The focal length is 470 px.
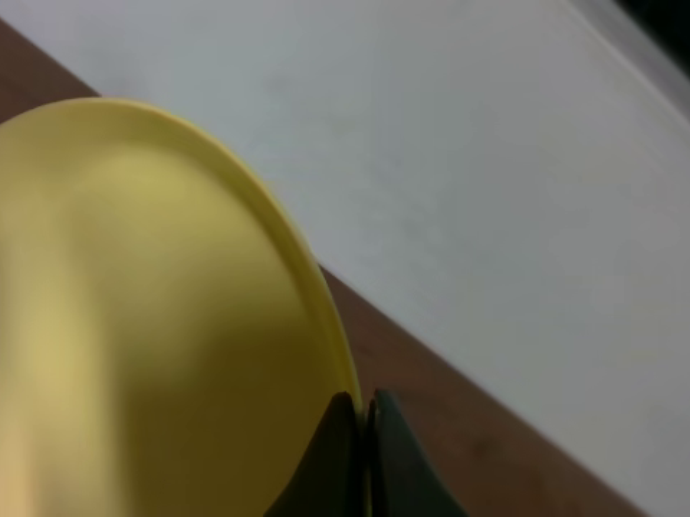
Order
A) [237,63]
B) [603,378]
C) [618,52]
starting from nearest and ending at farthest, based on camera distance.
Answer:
[618,52] < [237,63] < [603,378]

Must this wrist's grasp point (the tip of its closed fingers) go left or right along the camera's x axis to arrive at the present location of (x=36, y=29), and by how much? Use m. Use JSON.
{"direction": "left", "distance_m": 0.320}

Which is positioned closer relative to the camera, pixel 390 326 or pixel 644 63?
pixel 644 63

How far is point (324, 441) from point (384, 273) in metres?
0.471

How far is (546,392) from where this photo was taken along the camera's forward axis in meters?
0.578

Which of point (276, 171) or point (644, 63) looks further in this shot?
point (276, 171)

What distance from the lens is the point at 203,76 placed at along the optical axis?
460 mm

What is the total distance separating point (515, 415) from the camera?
0.621 meters

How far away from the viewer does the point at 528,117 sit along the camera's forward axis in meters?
0.404

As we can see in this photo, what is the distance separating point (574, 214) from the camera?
441 mm

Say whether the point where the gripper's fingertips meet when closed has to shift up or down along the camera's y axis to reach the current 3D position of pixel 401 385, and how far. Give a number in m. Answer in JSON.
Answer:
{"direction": "down", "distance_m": 0.110}

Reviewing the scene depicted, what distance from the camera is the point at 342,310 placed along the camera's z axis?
54.3 centimetres

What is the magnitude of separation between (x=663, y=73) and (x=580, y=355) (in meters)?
0.308

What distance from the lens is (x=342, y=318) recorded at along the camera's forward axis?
53.7cm

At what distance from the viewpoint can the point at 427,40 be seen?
1.281 ft

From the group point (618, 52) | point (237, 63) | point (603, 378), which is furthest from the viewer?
point (603, 378)

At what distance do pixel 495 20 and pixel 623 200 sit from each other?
0.656ft

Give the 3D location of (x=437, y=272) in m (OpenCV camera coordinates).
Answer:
(0.104, 0.015, 0.519)

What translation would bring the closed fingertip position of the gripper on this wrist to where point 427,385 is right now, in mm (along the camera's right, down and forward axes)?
(98, 118, 463)

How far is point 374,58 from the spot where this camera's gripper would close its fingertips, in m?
0.379

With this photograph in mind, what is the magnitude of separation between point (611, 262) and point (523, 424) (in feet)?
0.918

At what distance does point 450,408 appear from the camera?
1.829ft

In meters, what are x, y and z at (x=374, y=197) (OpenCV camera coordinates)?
(0.031, -0.063, 0.486)

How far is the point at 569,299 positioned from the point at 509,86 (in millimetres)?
237

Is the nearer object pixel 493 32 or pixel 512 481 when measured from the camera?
pixel 493 32

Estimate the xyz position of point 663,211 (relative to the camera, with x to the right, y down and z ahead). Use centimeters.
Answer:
(29.2, -4.3, 41.9)

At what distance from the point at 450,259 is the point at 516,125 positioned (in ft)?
0.513
